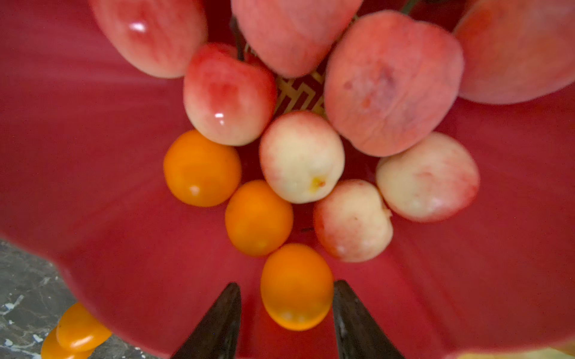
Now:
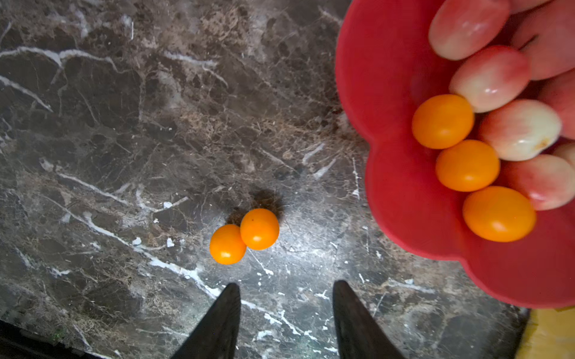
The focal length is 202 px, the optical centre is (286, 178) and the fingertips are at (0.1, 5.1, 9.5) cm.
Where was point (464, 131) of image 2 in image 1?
[229, 178]
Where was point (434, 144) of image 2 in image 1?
[199, 203]
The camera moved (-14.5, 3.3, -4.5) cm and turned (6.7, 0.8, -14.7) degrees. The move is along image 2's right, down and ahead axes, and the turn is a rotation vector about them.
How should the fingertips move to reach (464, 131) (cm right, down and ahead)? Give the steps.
Match in image 1: (229, 178)
Lens distortion: small
With the camera's turn undone = (229, 178) rotated by (-6.7, -0.8, 14.7) degrees = (225, 187)
Shift in x = 225 - 464 = -239 px
Pixels from centre = 225 - 286 = -61 px
Depth = (focal length * move right - pixels from centre * move ahead) / shift = (202 * (-14.5) - (-61) * (-4.5)) / (-239) = (-2929 - 274.5) / (-239) = -3203.5 / (-239) = 13.4 cm
Right of the camera ≈ 11.8 cm
Down from the camera ≈ -2.9 cm
Offset = (right, down, depth) - fingertips = (11.8, -2.9, 13.4) - (0.1, 5.1, 9.5) = (11.7, -8.0, 3.9) cm
If I closed now, would that point be between the fingertips? no
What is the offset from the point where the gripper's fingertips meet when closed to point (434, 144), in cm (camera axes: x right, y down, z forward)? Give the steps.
Match in image 1: (199, 203)
Lens distortion: small
With the camera's turn undone = (199, 203) rotated by (-6.7, -0.8, 14.7) degrees = (188, 203)
Shift in x = 188 - 434 = -246 px
Pixels from centre = 188 - 286 = -98 px
Depth = (focal length * move right - pixels from centre * move ahead) / shift = (202 * (-14.5) - (-98) * (-4.5)) / (-246) = (-2929 - 441) / (-246) = -3370 / (-246) = 13.7 cm
Right of the camera ≈ 10.1 cm
Down from the camera ≈ -2.1 cm
Offset = (right, down, depth) - fingertips = (10.1, -2.1, 13.7) - (0.1, 5.1, 9.5) = (10.0, -7.2, 4.2) cm
If I closed now, would that point be between the fingertips? no
